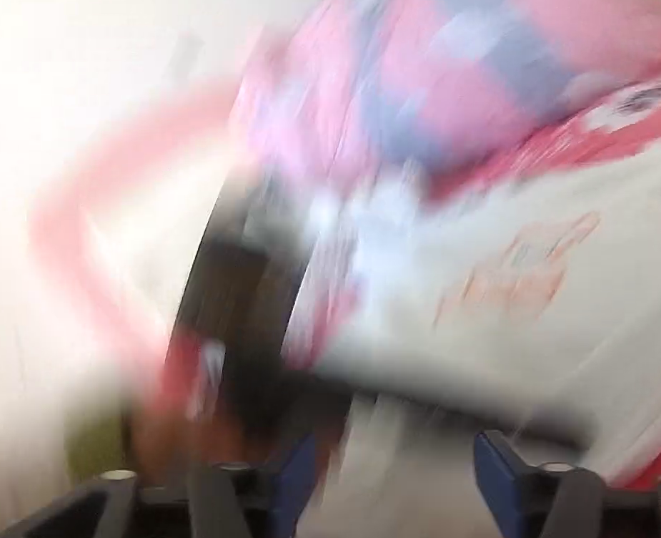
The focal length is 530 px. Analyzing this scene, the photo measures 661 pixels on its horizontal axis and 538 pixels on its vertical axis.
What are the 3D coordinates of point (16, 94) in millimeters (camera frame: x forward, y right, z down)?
(1263, -891, -503)

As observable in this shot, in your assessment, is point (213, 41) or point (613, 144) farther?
point (213, 41)

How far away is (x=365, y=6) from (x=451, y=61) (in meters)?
0.267

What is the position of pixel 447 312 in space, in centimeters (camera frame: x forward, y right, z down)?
(48.0, 10.7, 4.0)

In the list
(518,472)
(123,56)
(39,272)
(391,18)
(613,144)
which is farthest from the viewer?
(123,56)

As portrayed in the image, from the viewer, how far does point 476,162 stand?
3.506 feet

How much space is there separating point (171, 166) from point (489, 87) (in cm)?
84.2

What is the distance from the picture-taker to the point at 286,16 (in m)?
1.667

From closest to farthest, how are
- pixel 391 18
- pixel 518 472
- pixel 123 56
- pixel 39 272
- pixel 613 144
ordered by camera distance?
pixel 518 472, pixel 613 144, pixel 391 18, pixel 39 272, pixel 123 56

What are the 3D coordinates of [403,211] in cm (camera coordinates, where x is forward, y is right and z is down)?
(88.0, 12.0, -9.6)

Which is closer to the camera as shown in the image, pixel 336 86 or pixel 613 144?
pixel 613 144

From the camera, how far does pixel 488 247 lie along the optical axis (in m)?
0.550

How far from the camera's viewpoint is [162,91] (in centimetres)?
145.6

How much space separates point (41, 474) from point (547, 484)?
4.567ft

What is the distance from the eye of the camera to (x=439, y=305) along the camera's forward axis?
503 millimetres

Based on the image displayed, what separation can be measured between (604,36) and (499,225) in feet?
1.830

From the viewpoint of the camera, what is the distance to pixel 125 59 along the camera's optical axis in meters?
1.417

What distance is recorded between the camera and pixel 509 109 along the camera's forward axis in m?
0.953

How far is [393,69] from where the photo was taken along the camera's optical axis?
1012 mm

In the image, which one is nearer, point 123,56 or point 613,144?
point 613,144

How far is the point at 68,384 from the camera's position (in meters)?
1.216

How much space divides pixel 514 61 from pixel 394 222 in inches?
15.42

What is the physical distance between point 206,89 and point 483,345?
136.8 cm
